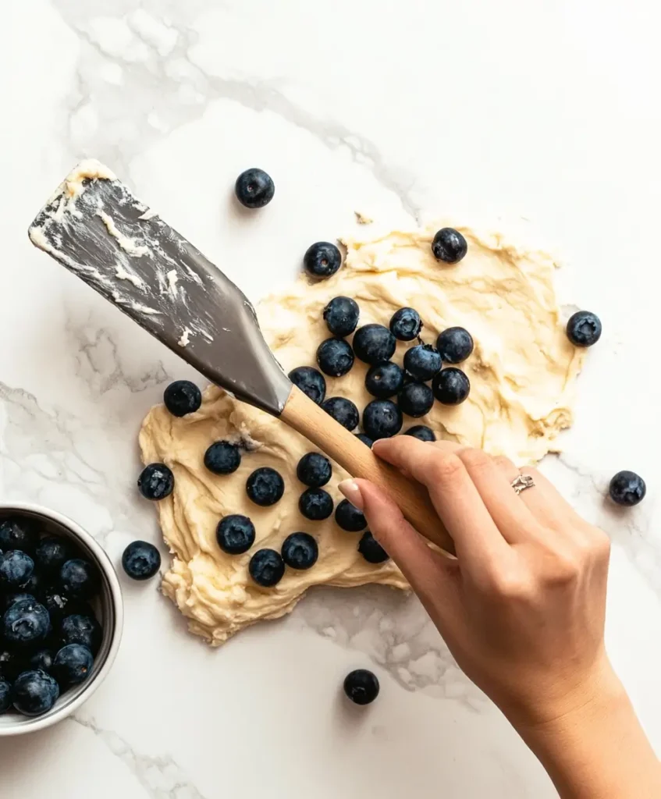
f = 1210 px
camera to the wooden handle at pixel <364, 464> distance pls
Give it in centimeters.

49.8

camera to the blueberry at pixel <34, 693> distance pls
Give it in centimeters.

50.9

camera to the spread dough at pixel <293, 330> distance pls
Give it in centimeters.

56.1

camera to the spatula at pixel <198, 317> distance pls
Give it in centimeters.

51.2

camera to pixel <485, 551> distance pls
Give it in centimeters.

44.4

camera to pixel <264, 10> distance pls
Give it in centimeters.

57.1

